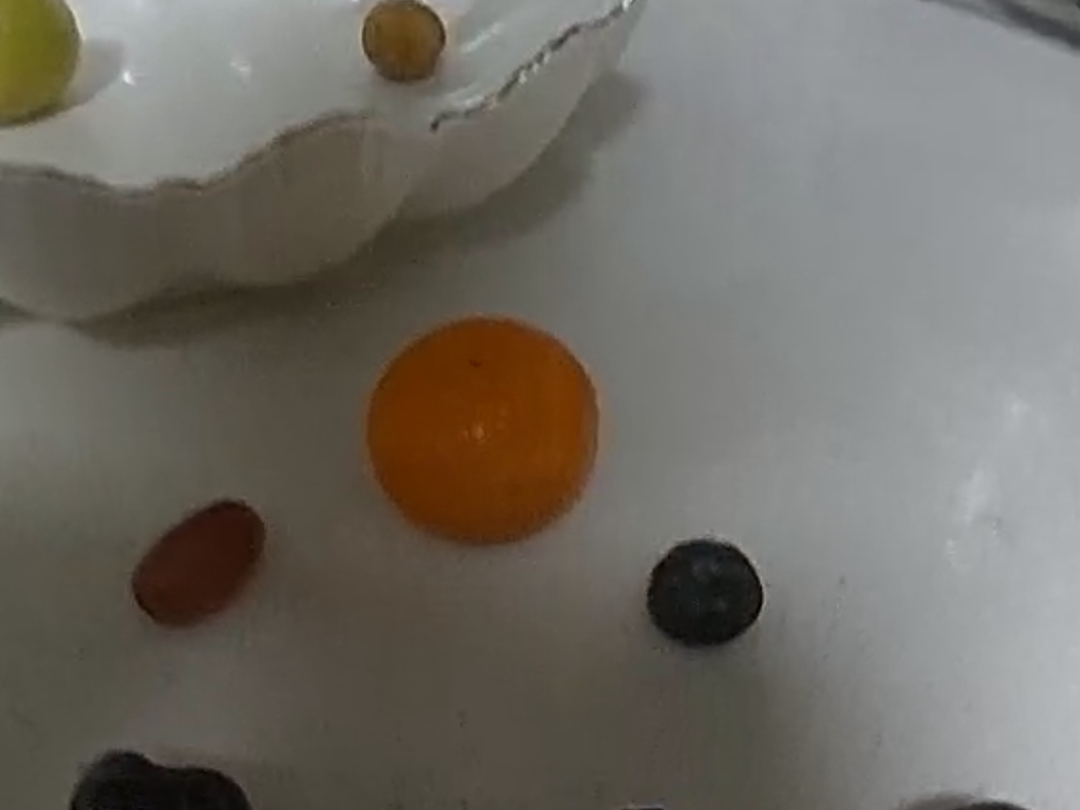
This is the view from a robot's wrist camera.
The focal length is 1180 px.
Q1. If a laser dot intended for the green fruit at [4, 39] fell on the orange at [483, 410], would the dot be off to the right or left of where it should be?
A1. right

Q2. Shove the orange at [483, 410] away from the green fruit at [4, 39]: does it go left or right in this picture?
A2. right

